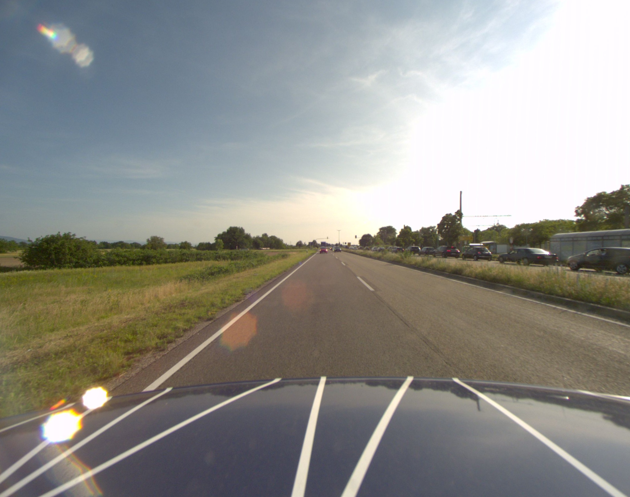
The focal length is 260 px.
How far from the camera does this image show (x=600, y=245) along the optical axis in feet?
66.0

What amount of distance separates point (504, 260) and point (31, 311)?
3056 cm

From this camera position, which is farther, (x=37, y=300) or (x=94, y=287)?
(x=94, y=287)

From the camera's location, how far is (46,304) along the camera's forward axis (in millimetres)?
11671

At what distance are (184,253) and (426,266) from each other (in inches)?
1258

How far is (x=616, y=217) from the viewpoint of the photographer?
30384mm

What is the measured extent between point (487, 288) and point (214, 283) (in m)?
13.9

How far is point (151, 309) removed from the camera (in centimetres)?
857

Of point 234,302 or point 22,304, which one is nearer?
point 234,302

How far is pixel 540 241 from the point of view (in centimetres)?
6006

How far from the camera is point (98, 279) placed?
56.4ft

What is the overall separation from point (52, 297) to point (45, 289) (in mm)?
3180

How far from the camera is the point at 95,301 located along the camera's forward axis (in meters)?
12.3

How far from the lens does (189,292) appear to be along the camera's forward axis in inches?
504

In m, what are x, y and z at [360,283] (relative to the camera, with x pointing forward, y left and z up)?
(11.35, -2.04, -1.55)

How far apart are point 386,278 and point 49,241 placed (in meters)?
35.9

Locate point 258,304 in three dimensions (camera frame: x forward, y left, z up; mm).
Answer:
(7724, 1649, -1687)

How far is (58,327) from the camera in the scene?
739cm

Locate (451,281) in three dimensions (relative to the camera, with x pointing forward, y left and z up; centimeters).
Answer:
(1080, -588, -141)

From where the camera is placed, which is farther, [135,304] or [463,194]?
[463,194]

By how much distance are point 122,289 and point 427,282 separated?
55.2 ft

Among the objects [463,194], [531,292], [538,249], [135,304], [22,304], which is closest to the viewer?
[531,292]

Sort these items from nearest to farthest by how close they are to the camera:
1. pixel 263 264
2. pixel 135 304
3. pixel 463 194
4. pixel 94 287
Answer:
pixel 135 304 → pixel 94 287 → pixel 263 264 → pixel 463 194
